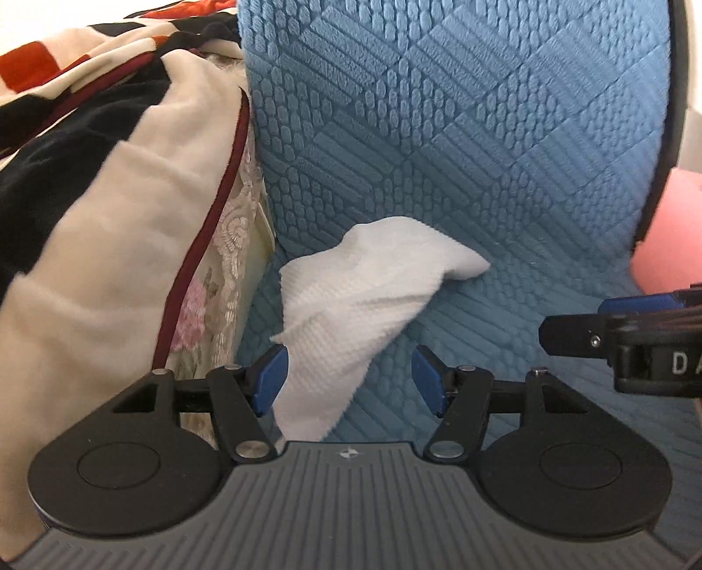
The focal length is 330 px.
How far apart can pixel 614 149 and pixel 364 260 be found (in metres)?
0.237

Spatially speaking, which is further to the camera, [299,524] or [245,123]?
[245,123]

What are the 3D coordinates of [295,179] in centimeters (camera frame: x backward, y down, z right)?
(-24.7, -7.5, -4.4)

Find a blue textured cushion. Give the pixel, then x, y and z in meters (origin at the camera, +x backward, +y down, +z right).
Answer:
[461,145], at (-0.228, -0.100, 0.083)

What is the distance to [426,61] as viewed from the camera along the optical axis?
19.0cm

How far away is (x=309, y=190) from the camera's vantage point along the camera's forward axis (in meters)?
0.255

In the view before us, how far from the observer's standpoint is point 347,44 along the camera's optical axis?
0.187 m

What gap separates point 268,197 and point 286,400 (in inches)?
6.27

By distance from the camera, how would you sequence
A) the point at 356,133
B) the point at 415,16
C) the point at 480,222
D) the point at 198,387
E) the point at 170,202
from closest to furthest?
the point at 198,387
the point at 170,202
the point at 415,16
the point at 356,133
the point at 480,222

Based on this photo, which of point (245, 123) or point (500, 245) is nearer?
point (245, 123)

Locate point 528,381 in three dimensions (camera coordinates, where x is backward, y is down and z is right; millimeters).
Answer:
(-88, 33, 54)

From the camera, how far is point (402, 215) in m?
0.267

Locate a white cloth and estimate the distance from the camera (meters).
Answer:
[356,316], 0.181 meters

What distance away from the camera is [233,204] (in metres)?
0.205

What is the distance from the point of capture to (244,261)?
0.216m

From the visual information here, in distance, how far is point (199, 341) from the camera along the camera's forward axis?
17.6 centimetres

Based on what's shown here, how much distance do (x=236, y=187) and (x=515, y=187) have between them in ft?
0.717

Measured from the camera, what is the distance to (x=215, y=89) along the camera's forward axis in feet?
0.627

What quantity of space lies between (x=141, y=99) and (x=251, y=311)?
0.180m

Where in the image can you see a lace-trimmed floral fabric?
[211, 285]
